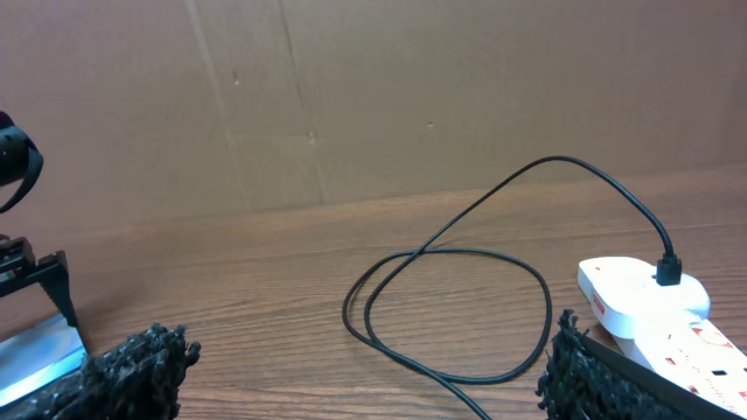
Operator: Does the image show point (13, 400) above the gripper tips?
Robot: No
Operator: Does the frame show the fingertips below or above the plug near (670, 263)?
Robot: Below
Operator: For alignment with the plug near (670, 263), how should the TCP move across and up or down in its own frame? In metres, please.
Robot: Right: 0.210 m, then down: 0.073 m
